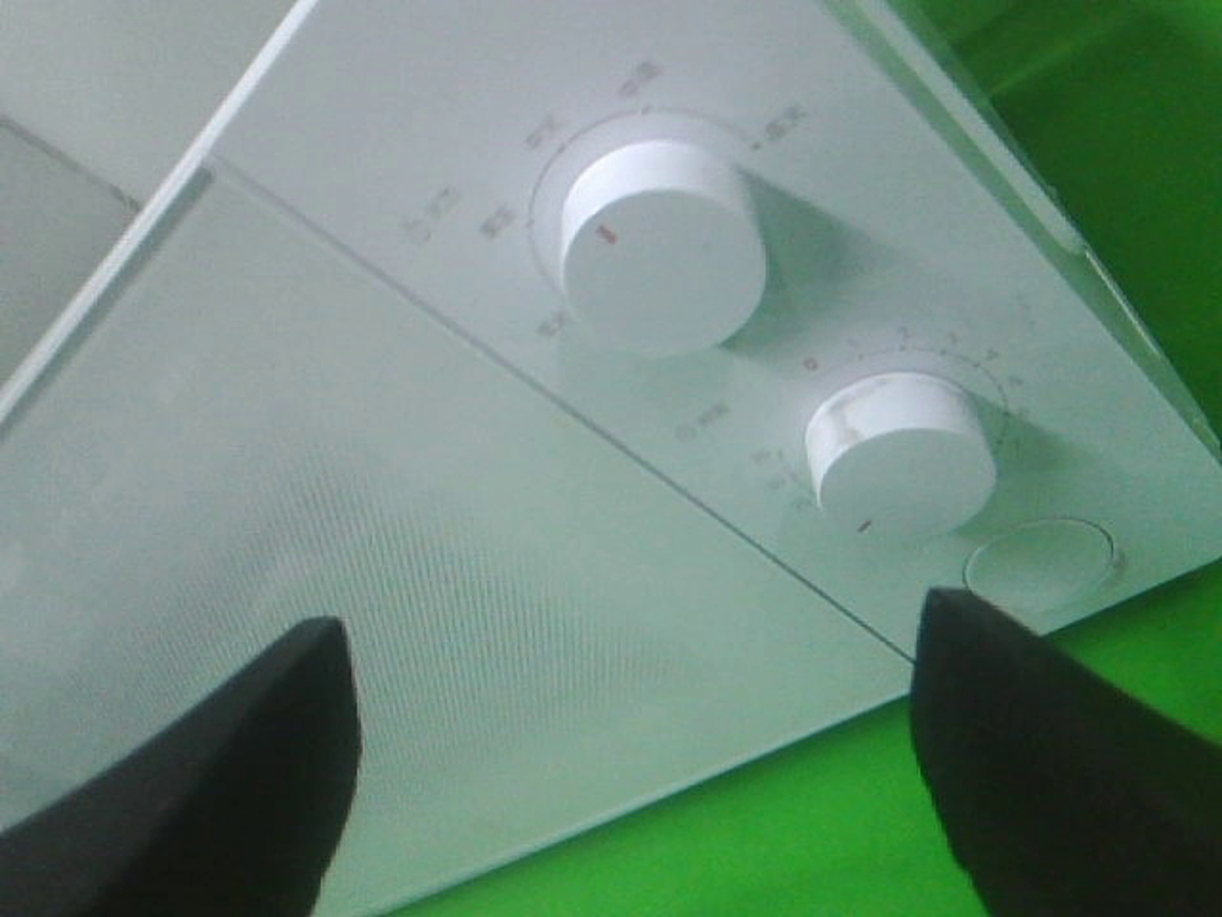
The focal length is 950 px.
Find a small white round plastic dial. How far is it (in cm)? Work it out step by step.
Position in the image: (663, 262)
Edge pixels: (662, 140), (662, 354)
Apparent size = 354 - 140 = 214 px
True size ≈ 3.9 cm
Depth = focal length × true size / apparent size = 950 × 3.9 / 214 = 17.3 cm
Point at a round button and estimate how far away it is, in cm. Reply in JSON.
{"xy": [1041, 564], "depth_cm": 23.7}
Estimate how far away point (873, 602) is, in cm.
25.1
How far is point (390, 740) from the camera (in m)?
0.32
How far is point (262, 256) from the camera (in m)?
0.19
